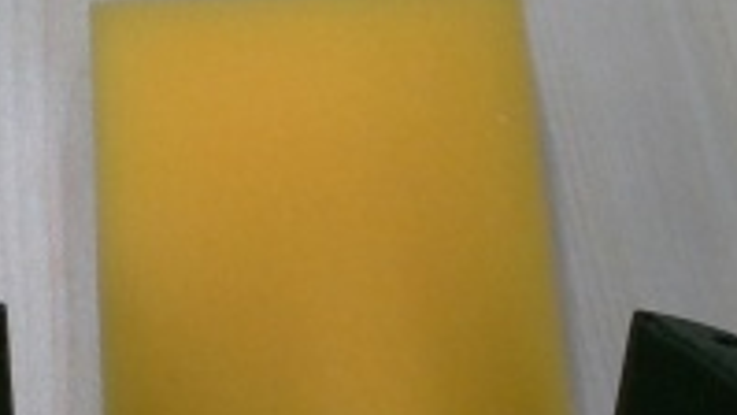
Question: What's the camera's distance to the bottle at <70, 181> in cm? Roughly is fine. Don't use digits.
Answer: Not in this picture.

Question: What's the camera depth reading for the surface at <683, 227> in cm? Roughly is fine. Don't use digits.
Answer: Seventeen centimetres.

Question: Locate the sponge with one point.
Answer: <338, 346>

